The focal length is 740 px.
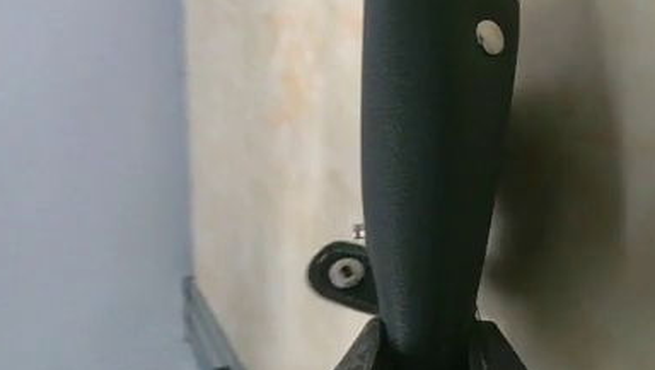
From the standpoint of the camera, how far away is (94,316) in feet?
2.581

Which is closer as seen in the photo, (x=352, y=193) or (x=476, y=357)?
(x=476, y=357)

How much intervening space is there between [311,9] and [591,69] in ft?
0.688

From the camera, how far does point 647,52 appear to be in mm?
140

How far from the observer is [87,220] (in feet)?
2.522

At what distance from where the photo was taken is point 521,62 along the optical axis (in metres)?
0.184

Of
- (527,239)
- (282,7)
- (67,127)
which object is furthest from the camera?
(67,127)

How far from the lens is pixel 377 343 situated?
125 mm

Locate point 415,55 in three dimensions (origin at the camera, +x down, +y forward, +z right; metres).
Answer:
(-0.023, 0.134, 0.016)

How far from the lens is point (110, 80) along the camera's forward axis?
751 mm

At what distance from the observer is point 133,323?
79.9cm

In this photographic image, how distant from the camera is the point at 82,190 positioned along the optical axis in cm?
76.2

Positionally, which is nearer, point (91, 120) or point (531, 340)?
point (531, 340)

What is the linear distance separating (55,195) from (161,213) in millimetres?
96

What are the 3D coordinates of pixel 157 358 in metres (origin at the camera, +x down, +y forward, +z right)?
(0.186, 0.815, -0.176)

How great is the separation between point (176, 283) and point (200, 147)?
0.188 meters

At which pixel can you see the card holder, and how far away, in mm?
[432, 144], 131 mm

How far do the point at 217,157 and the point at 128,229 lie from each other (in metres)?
0.221
